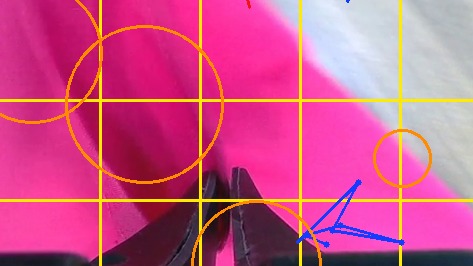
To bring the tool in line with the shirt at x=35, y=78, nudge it left.
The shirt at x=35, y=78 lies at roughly fifteen centimetres from the camera.
